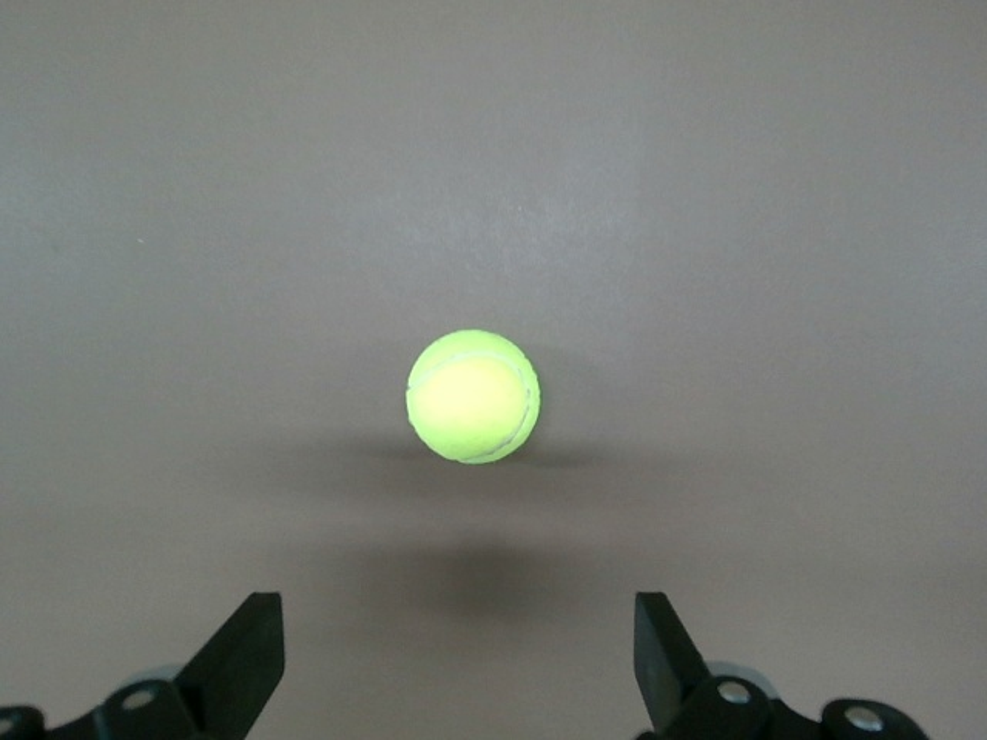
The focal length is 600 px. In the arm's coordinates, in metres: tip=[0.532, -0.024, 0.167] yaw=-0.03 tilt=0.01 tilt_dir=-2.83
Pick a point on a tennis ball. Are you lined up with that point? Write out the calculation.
Tennis ball: pixel (474, 396)
Where the gripper would land: (484, 460)
Offset right in the picture: about -0.002 m
Offset up in the picture: about 0.042 m
Picture right, in the arm's axes = (cos(yaw), sin(yaw)) = (cos(-0.03), sin(-0.03)) = (1.000, -0.030)
Picture up, in the arm's axes = (-sin(yaw), cos(yaw)) = (0.030, 1.000)
Move = offset right * picture right + offset up * picture up = -0.002 * (1.000, -0.030) + 0.042 * (0.030, 1.000) = (-0.001, 0.042) m
Target = tip + move = (0.532, -0.024) + (-0.001, 0.042) = (0.531, 0.018) m
Distance to move = sqrt((-0.001)^2 + 0.042^2) = 0.042 m
Lined up (within 0.02 m)? 0.042 >= 0.02, so no
